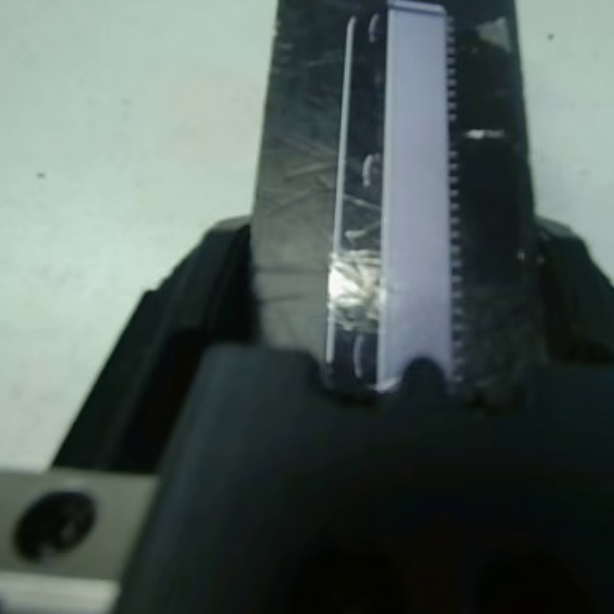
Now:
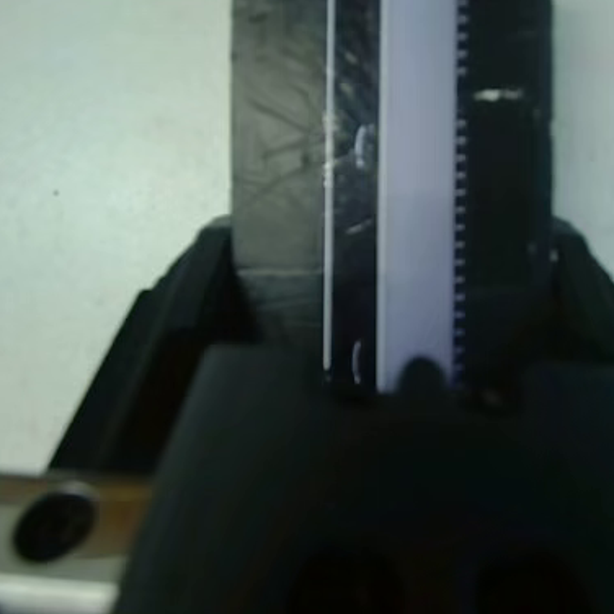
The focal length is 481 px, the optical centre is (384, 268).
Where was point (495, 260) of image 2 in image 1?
moved
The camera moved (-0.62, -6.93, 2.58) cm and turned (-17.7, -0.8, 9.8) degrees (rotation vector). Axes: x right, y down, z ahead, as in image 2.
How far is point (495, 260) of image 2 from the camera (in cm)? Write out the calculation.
Match in image 1: it moved, so can't triangulate
Depth by eye ~ 8.8 cm
